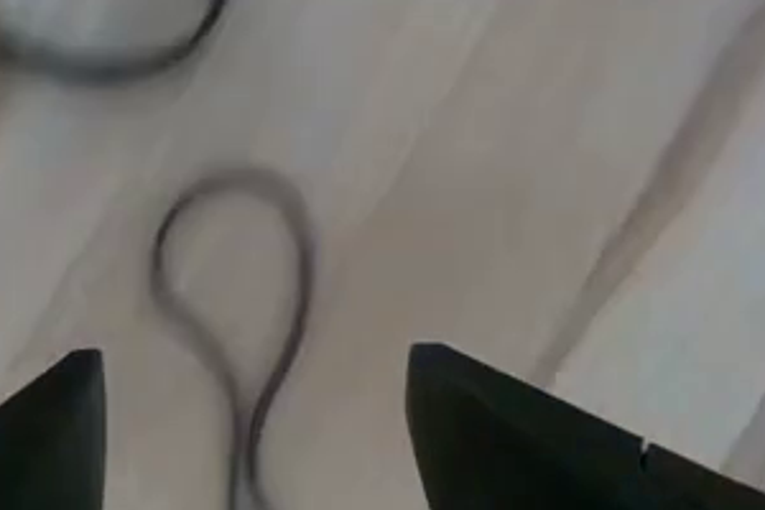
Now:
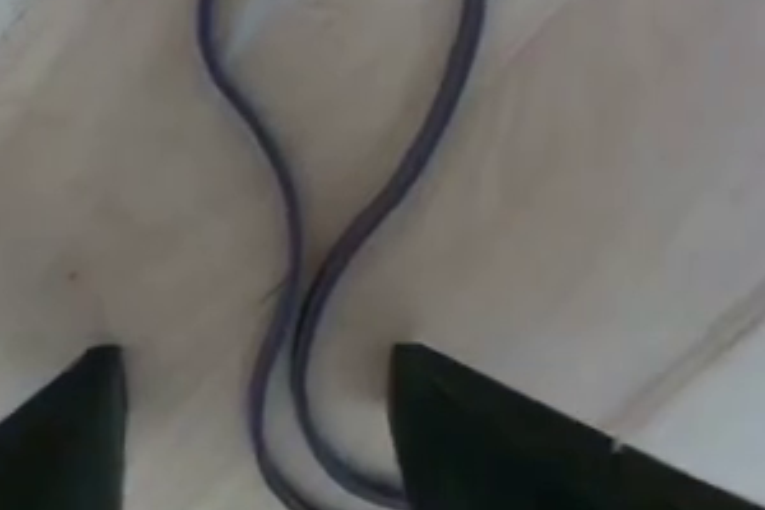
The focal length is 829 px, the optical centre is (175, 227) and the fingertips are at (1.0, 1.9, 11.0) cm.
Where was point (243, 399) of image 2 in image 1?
[225, 507]
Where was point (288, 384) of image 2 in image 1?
[250, 493]
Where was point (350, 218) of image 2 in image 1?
[264, 382]
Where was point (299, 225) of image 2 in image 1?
[235, 390]
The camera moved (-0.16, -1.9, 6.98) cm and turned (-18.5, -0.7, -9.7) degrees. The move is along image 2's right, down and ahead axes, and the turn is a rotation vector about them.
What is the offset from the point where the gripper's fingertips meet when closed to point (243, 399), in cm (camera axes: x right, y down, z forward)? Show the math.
Match in image 1: (225, 507)
Lens distortion: small
With the camera's turn undone = (225, 507) rotated by (18.5, 0.7, 9.7) degrees = (209, 236)
Parallax in y = 236 - 399 = -163 px
Pixels from centre = 236 - 227 = 9 px
Depth = (focal length · move down - pixels from centre · move ahead) / parallax = (829 · (-1.9) - 9 · 6.98) / (-163) = (-1575.1 - 62.82) / (-163) = -1637.92 / (-163) = 10.0 cm
Right of the camera = (x - centre x) · depth / focal length = (243 - 175) · 10.0 / 829 = 0.8 cm
Down from the camera = (y - centre y) · depth / focal length = (399 - 227) · 10.0 / 829 = 2.1 cm
From the fingertips = (right, down, depth) - fingertips = (0.8, 2.1, 10.0) - (1.0, 1.9, 11.0) = (-0.2, 0.2, -1.0) cm
Is that point where the fingertips would close? yes
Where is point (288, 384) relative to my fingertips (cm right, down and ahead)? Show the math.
Match in image 1: (250, 493)
Lens distortion: small
With the camera's turn undone = (250, 493) rotated by (18.5, 0.7, 9.7) degrees = (235, 227)
Parallax in y = 227 - 384 = -157 px
Pixels from centre = 227 - 227 = 0 px
Depth = (focal length · move down - pixels from centre · move ahead) / parallax = (829 · (-1.9) - 0 · 6.98) / (-157) = (-1575.1 - 0) / (-157) = -1575.1 / (-157) = 10.0 cm
Right of the camera = (x - centre x) · depth / focal length = (288 - 175) · 10.0 / 829 = 1.4 cm
Down from the camera = (y - centre y) · depth / focal length = (384 - 227) · 10.0 / 829 = 1.9 cm
From the fingertips = (right, down, depth) - fingertips = (1.4, 1.9, 10.0) - (1.0, 1.9, 11.0) = (0.4, 0.0, -1.0) cm
Is that point where the fingertips would close? yes
